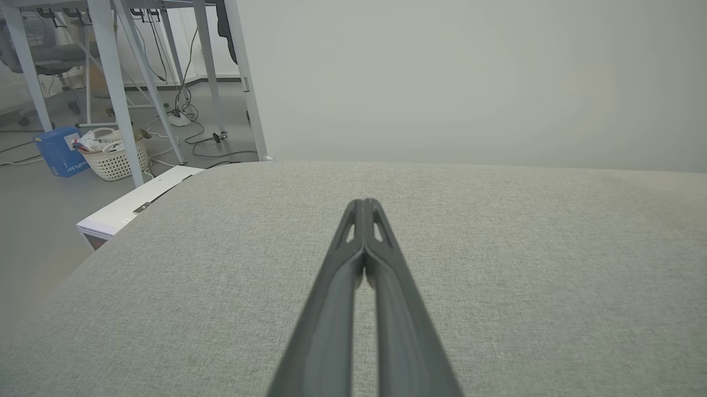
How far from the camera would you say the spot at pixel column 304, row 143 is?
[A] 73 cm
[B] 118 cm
[A] 73 cm

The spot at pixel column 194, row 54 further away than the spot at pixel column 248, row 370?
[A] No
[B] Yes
[B] Yes

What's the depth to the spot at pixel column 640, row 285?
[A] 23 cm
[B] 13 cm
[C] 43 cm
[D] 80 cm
[A] 23 cm

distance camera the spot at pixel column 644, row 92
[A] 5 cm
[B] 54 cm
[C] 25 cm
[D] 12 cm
[B] 54 cm

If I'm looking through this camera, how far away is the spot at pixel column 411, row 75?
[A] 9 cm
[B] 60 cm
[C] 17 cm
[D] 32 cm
[B] 60 cm

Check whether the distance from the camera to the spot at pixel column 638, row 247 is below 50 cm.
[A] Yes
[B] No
[A] Yes

